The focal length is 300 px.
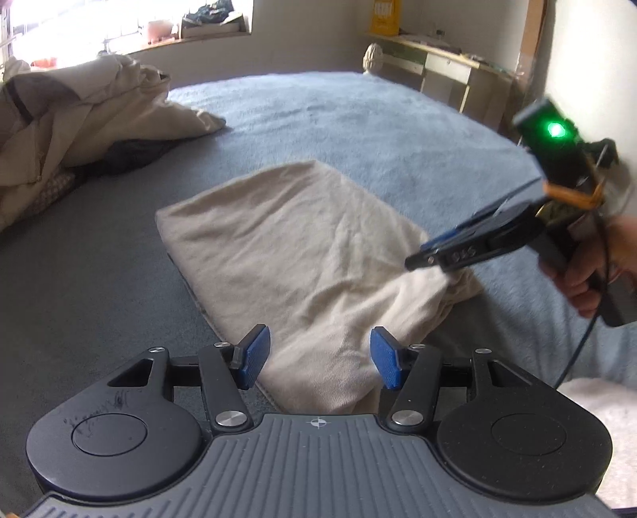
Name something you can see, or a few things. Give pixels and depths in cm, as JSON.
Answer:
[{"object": "grey-blue bed cover", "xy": [358, 120], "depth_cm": 57.2}, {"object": "beige garment", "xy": [302, 255], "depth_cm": 24.8}, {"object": "desk", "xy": [446, 68], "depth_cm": 111.5}]

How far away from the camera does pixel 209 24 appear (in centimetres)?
112.0

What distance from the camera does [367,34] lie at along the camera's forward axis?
130.8 cm

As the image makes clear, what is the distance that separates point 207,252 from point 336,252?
10.8 centimetres

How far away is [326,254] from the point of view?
0.25 m

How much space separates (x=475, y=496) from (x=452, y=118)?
34.91 inches

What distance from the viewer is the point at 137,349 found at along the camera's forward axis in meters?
0.21

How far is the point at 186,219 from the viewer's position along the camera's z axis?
0.25m

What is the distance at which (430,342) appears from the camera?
243 millimetres

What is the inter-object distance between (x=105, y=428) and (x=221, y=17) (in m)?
1.84

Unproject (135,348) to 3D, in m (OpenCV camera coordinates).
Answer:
(-0.151, 0.067, 0.209)

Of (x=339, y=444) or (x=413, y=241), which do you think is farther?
(x=413, y=241)

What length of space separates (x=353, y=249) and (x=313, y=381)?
0.13 meters

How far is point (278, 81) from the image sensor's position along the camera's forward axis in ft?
2.52

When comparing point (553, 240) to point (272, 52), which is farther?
point (272, 52)

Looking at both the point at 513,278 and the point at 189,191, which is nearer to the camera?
the point at 513,278

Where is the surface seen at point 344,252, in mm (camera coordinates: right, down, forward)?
(22, -13, 257)

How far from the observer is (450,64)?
1.08 meters
